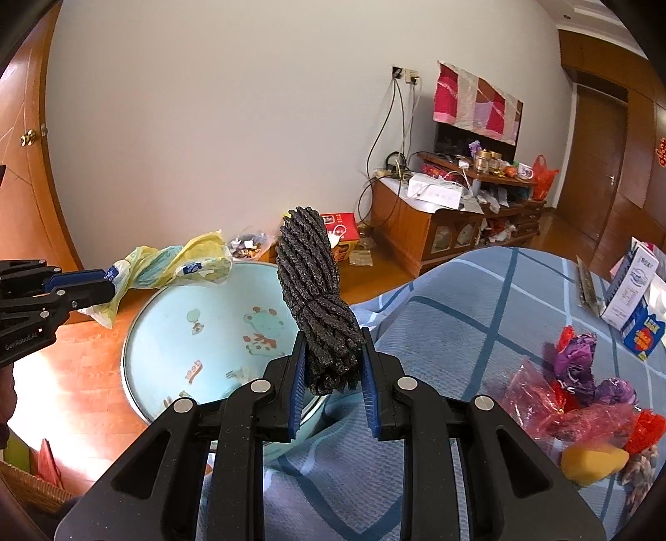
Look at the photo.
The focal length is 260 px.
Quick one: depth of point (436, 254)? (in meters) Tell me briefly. Point (436, 254) lies at roughly 1.234 m from the camera.
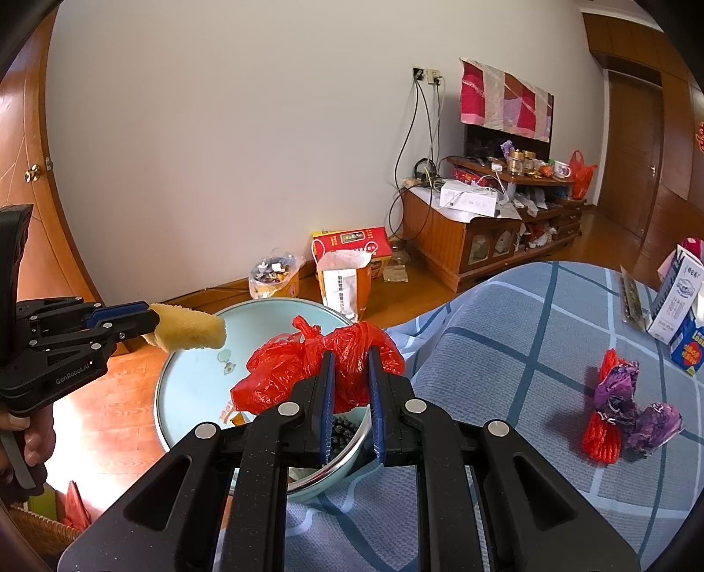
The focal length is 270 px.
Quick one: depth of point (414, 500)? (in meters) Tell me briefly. Point (414, 500) lies at roughly 0.127 m from the camera.
